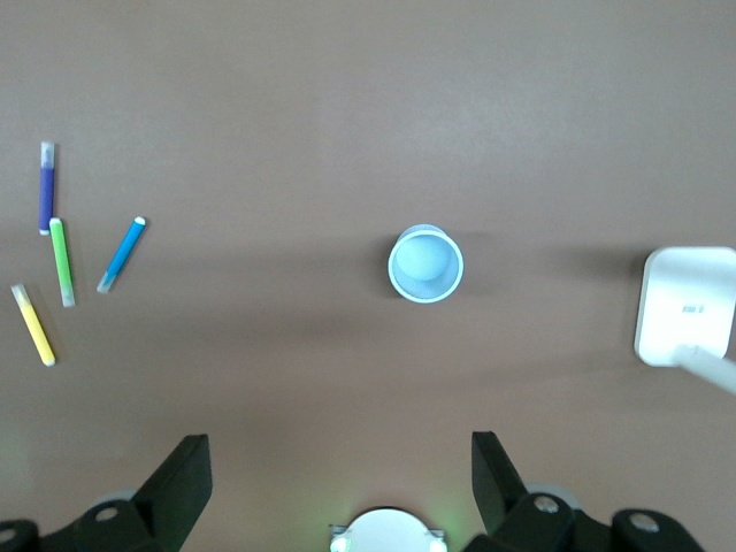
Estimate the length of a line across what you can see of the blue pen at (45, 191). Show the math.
Real size ≈ 13.3 cm
Endpoints: (45, 235), (47, 142)
Apparent size = sqrt((47 - 45)^2 + (235 - 142)^2) = 93 px
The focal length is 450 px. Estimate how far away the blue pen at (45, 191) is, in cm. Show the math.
Depth = focal length * real size / apparent size = 450 * 13.3 / 93 = 64.4 cm
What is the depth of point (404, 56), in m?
0.580
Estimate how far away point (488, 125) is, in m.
0.591
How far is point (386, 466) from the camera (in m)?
0.710
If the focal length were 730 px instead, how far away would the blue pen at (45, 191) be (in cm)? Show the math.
Depth = focal length * real size / apparent size = 730 * 13.3 / 93 = 104.4 cm
